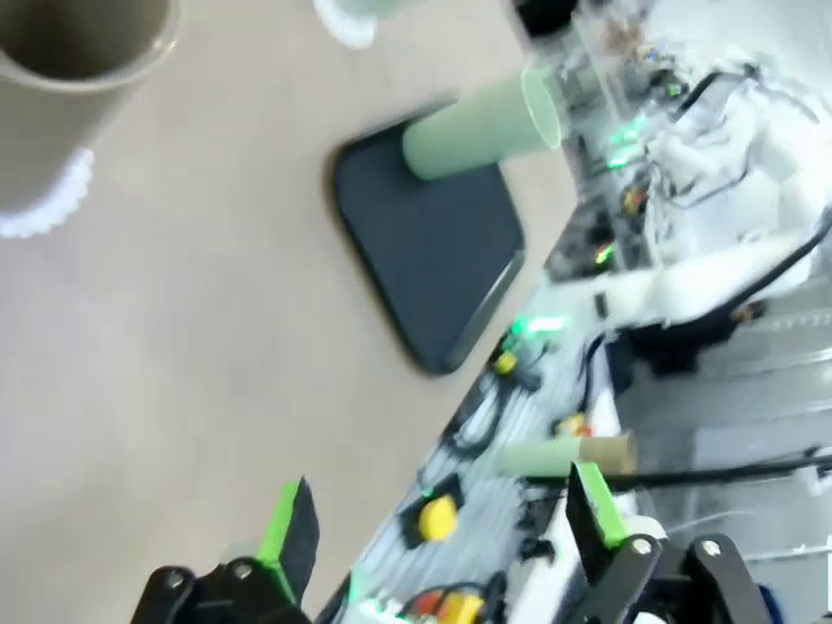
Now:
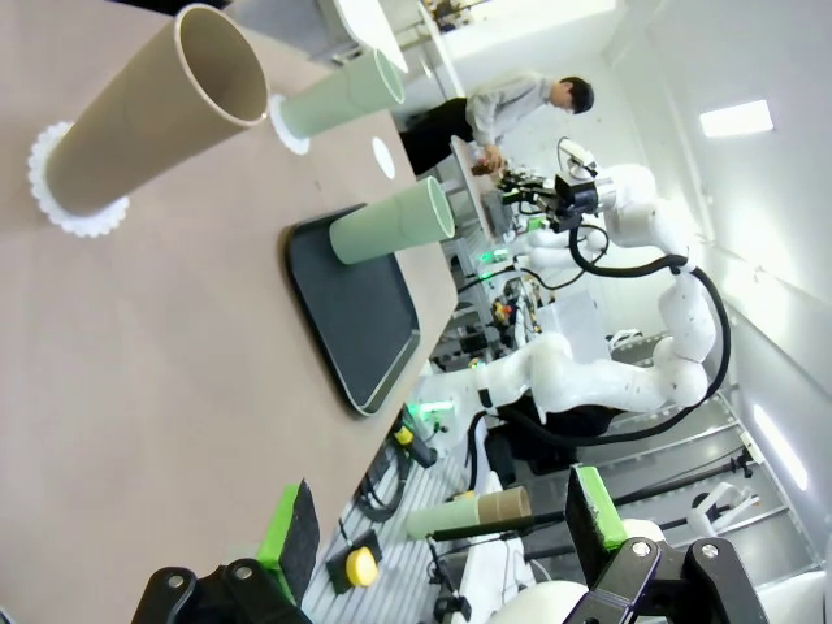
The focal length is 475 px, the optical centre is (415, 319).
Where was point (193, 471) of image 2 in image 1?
[193, 489]
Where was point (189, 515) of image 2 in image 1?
[190, 539]
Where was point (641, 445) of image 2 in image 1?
[762, 358]
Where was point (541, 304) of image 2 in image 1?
[674, 193]
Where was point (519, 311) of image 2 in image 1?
[649, 201]
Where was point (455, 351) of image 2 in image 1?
[582, 240]
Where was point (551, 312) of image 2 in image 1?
[683, 207]
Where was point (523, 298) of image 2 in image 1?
[654, 186]
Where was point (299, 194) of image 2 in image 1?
[359, 98]
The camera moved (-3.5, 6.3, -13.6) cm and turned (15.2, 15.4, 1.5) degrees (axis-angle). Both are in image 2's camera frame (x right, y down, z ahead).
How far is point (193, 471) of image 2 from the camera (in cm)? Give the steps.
In image 1: (193, 489)
Lens distortion: too large to triangulate
Depth by eye ≈ 32.5 cm
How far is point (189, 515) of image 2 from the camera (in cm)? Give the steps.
In image 1: (190, 539)
Lens distortion: too large to triangulate
Depth by eye ≈ 30.6 cm
